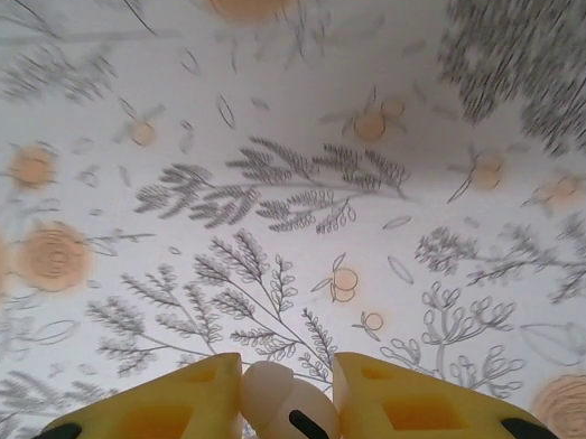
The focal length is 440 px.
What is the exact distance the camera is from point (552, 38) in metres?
0.161

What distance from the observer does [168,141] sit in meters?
0.172

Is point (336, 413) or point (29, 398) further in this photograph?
point (29, 398)

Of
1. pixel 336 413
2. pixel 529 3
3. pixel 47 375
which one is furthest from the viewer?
pixel 47 375

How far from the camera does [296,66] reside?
16.7 centimetres

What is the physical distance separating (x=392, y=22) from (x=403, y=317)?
0.114 metres

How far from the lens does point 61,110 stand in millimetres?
173

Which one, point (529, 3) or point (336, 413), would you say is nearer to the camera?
point (336, 413)

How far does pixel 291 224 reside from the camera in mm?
173

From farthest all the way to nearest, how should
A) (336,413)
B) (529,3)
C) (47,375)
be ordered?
(47,375) > (529,3) > (336,413)

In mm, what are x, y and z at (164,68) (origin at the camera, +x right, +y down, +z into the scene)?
(-51, -59, 169)

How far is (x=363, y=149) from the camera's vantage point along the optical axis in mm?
169

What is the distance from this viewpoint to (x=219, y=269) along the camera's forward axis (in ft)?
0.578

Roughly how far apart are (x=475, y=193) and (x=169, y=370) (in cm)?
14.2

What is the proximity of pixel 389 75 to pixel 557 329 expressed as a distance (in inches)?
4.64

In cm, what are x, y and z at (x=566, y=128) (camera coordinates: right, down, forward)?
(10.3, -3.4, 16.4)

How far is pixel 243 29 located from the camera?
16.6cm

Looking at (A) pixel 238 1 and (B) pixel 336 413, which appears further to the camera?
(A) pixel 238 1

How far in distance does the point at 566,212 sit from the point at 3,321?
232 mm

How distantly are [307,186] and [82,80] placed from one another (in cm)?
10.0

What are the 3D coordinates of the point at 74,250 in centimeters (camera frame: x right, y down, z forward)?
(-9.0, 1.3, 17.8)

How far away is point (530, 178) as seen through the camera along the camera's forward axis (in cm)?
16.6

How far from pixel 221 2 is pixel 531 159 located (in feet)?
0.436
